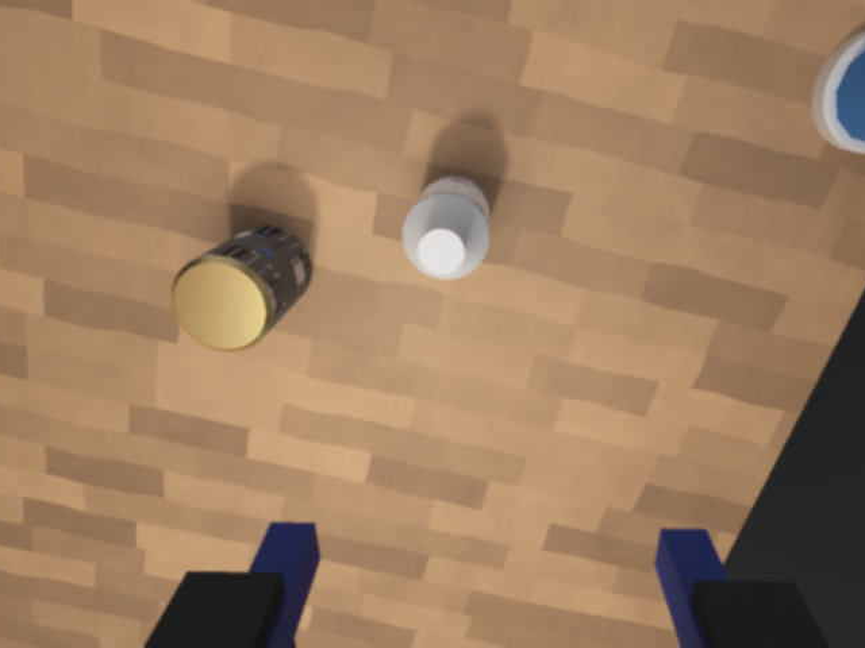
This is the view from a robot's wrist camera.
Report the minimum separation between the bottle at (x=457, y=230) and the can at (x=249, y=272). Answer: Approx. 101 mm.
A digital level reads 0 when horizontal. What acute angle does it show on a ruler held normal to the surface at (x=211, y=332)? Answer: Approx. 90 deg.
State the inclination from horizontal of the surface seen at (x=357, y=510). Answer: Approx. 0 deg.
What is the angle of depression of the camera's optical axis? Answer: Approx. 68 deg.
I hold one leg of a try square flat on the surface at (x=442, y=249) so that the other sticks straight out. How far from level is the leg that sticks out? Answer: Approx. 90 deg.
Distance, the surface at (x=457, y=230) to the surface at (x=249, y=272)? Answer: Approx. 151 mm.
